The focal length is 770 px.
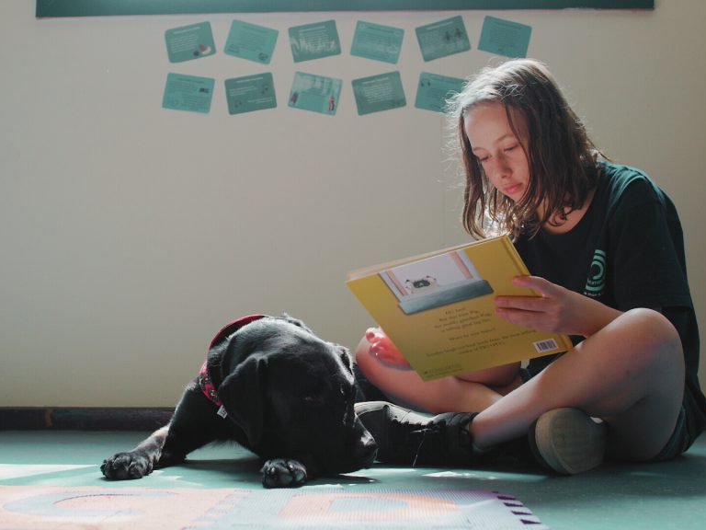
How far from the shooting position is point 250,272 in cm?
270

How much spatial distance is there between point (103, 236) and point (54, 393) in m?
0.57

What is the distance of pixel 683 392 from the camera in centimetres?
143

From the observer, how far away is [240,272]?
2.70 meters

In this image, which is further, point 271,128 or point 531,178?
point 271,128

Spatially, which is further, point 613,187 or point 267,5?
point 267,5

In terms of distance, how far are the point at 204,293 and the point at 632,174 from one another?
1.59 m

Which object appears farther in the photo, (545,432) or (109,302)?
(109,302)

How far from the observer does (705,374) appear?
2668 mm

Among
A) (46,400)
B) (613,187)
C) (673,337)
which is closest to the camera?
(673,337)

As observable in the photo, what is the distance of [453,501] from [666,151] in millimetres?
1996

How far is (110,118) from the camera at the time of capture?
2742 mm

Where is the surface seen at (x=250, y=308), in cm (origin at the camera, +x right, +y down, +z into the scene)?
(-36, 15, 269)

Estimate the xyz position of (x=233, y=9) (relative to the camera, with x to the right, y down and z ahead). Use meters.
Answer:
(-0.43, -0.91, 2.74)

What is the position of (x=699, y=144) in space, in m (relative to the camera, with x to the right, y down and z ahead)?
(1.20, -0.42, 2.74)

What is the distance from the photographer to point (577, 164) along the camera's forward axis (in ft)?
5.37

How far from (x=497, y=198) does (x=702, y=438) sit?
3.42 ft

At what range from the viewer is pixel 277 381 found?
1.48 m

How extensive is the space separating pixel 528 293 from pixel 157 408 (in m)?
1.70

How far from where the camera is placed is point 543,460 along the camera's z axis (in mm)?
1380

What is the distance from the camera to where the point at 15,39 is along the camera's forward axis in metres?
2.76

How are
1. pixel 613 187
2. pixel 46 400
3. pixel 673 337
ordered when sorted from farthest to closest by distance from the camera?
pixel 46 400 > pixel 613 187 > pixel 673 337

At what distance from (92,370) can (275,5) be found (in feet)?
4.73
